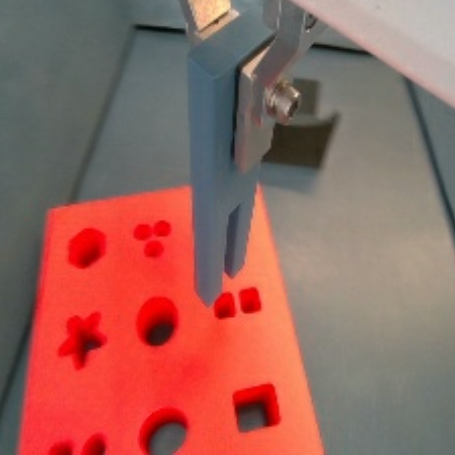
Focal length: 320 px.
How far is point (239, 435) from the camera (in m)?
0.246
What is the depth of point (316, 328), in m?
0.339
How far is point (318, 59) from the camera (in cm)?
56.7
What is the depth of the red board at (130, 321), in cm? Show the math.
True size ≈ 23.1 cm
Endpoints: (35, 321), (290, 321)
Size in pixels = 290 - 35 = 255 px
Distance = focal length · true size / size in pixels = 320 · 23.1 / 255 = 29.0 cm
